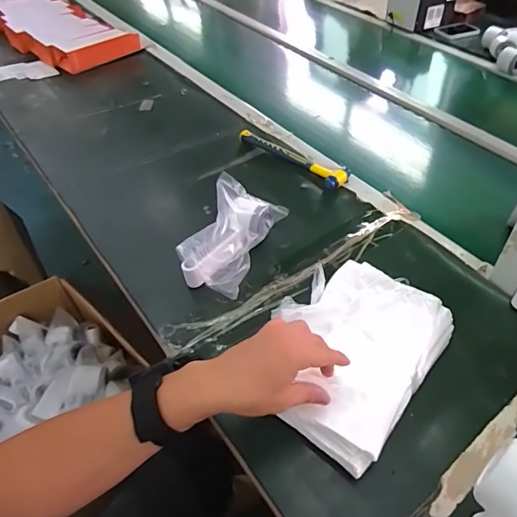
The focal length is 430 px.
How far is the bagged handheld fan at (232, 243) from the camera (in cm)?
62.7
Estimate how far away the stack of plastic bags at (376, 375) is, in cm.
49.1
